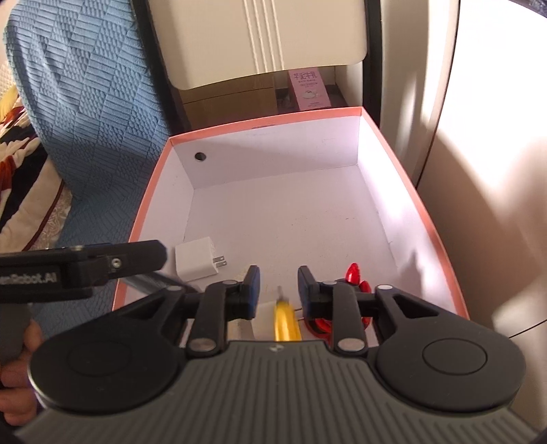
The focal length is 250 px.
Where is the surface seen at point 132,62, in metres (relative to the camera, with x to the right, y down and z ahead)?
(-0.219, -0.225, 0.286)

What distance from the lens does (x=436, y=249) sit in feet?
0.636

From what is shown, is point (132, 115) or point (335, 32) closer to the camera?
point (335, 32)

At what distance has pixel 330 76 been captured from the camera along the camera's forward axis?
4.248 feet

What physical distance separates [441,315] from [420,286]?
0.688 ft

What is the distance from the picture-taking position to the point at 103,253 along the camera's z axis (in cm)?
10.0

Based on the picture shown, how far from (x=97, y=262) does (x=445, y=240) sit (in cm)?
49.5

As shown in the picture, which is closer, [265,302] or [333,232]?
[265,302]

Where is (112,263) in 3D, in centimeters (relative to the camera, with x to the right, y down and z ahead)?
(-8.2, 2.5, 10.4)

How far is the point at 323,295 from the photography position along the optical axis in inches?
3.76

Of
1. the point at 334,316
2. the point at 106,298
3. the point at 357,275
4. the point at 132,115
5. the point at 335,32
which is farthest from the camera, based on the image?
the point at 132,115

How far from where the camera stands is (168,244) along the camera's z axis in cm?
32.1

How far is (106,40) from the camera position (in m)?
0.255

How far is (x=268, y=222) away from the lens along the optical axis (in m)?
0.378

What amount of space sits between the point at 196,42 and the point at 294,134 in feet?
0.671

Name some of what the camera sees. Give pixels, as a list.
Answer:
- yellow screwdriver (286,321)

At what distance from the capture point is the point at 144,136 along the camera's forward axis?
394 millimetres

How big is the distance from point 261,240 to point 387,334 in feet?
0.978
